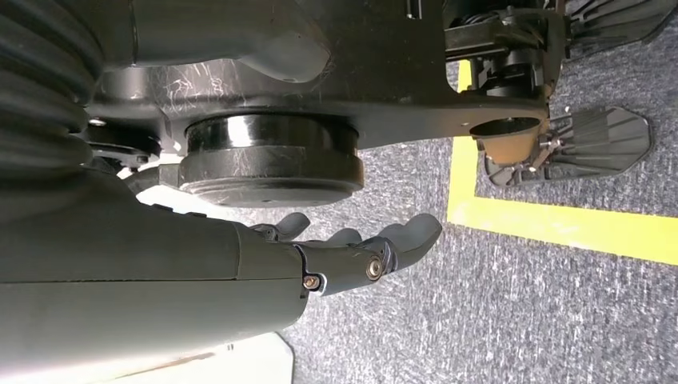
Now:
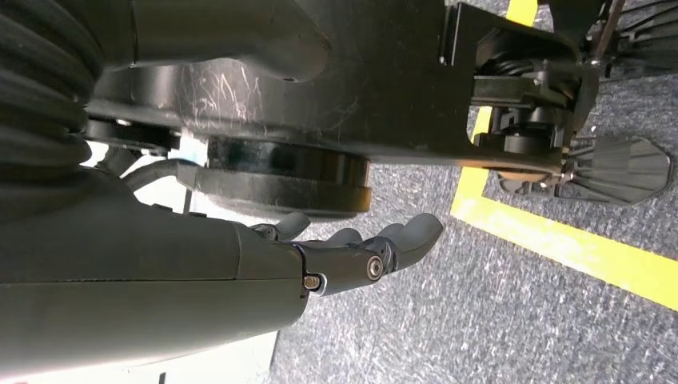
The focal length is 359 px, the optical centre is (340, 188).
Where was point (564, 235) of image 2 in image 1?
[564, 217]
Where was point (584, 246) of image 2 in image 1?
[586, 224]
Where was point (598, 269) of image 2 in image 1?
[606, 243]
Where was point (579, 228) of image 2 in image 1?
[577, 206]
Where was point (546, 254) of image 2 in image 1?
[551, 240]
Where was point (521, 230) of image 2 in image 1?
[521, 222]
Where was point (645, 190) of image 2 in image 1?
[631, 155]
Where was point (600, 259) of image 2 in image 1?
[606, 233]
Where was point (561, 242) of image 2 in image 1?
[563, 224]
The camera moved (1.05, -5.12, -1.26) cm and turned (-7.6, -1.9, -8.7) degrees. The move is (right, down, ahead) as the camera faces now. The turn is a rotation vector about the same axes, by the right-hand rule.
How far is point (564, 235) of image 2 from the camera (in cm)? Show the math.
Match in image 1: (564, 217)
Lens distortion: small
Without the rotation = (564, 217) rotated by (7.6, 1.9, 8.7) degrees = (575, 205)
Shift in y = 205 - 235 = -30 px
Pixels from centre = 205 - 188 = 17 px
Depth = (focal length * move down - pixels from centre * move ahead) / shift = (359 * (-5.12) - 17 * (-1.26)) / (-30) = (-1838.08 - (-21.42)) / (-30) = -1816.66 / (-30) = 60.6 cm
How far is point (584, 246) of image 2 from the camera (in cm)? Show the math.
Match in image 1: (586, 224)
Lens distortion: small
Without the rotation = (586, 224) rotated by (7.6, 1.9, 8.7) degrees = (596, 215)
Shift in y = 215 - 246 = -31 px
Pixels from centre = 215 - 188 = 27 px
Depth = (focal length * move down - pixels from centre * move ahead) / shift = (359 * (-5.12) - 27 * (-1.26)) / (-31) = (-1838.08 - (-34.02)) / (-31) = -1804.06 / (-31) = 58.2 cm
